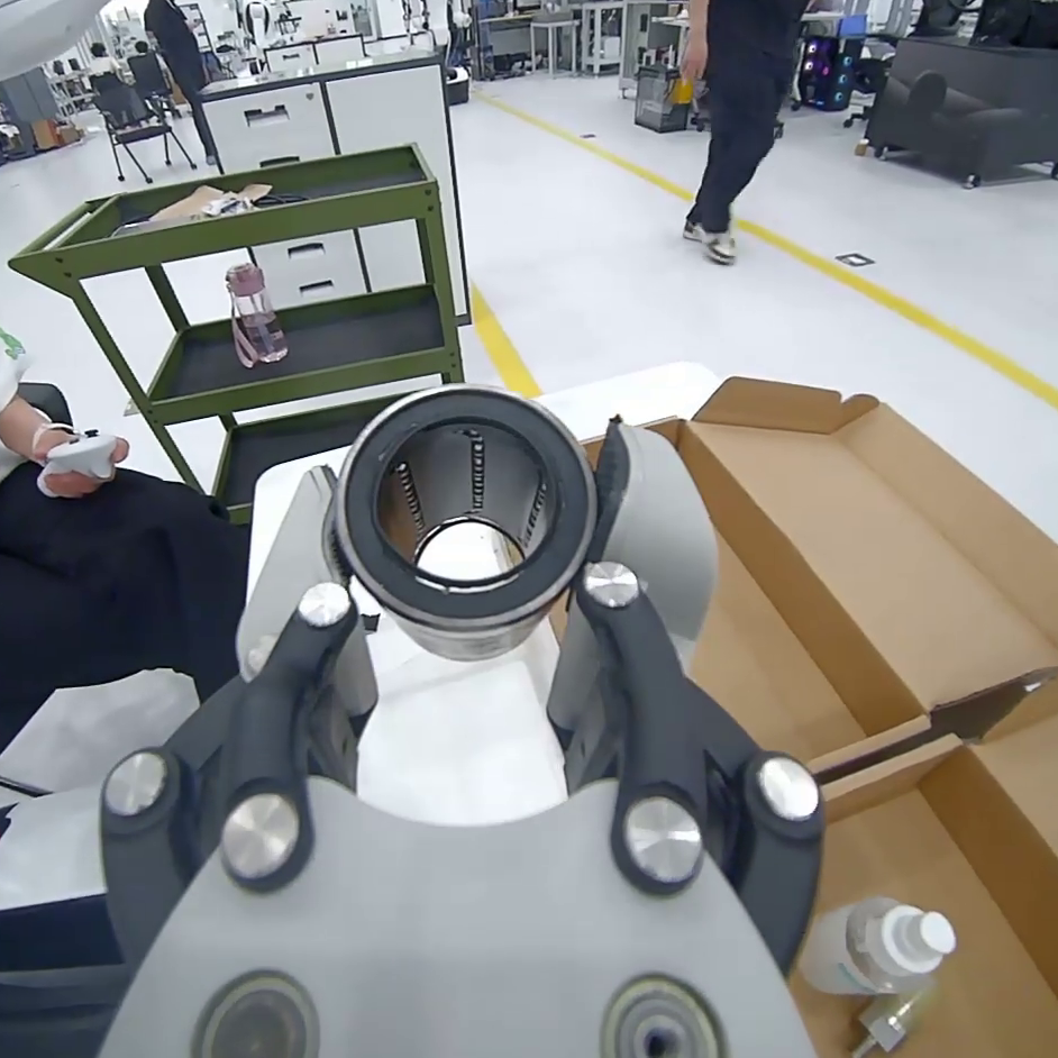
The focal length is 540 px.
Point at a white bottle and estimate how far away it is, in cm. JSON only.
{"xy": [876, 945], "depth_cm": 21.0}
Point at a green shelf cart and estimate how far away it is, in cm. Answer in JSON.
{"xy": [372, 339], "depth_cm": 122.1}
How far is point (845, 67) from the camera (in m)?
3.526
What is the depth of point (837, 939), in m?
0.237
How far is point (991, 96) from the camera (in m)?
2.164
